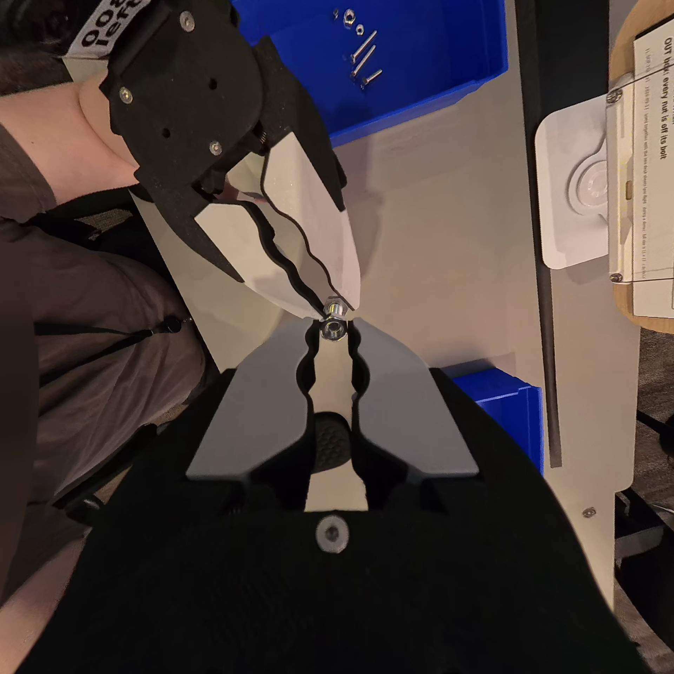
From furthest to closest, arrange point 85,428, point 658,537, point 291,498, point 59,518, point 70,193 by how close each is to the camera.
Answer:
point 658,537, point 291,498, point 85,428, point 70,193, point 59,518

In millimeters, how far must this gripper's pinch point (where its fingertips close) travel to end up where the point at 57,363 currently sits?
403

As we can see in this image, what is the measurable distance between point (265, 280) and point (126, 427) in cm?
44.0

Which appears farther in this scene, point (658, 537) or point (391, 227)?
point (658, 537)

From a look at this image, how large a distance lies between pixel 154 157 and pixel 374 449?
160mm

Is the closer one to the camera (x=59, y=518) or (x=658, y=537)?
(x=59, y=518)

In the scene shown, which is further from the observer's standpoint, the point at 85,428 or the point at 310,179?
the point at 85,428

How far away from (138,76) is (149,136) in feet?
0.070

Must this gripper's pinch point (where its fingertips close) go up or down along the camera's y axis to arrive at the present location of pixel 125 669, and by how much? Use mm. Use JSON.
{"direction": "down", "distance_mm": 50}

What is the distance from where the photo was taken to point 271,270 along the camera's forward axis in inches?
6.10

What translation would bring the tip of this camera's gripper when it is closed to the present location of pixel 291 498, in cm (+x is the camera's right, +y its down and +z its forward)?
(-9.0, 33.0, 42.1)

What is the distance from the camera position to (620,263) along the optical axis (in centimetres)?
33.3

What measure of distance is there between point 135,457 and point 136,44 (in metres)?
0.850

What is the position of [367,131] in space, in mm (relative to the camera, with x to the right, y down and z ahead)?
(38, -264, 363)

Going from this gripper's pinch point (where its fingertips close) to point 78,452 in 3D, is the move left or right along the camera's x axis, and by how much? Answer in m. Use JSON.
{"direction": "left", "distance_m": 0.325}

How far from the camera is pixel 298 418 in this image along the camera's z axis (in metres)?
0.078

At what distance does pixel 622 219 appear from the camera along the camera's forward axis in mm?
317

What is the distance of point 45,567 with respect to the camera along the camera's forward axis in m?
0.253

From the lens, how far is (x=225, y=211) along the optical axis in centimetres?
14.4

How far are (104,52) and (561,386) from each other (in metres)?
0.719

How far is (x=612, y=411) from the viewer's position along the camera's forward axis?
0.576 meters

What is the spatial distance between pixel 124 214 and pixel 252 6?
101.0 centimetres

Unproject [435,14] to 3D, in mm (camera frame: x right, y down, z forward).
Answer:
(126, -411, 361)

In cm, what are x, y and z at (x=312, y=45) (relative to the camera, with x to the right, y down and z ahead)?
(-3.2, -37.8, 36.8)

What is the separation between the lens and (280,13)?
0.355 m

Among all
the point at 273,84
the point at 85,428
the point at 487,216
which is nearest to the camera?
the point at 273,84

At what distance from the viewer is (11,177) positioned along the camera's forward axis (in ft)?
0.940
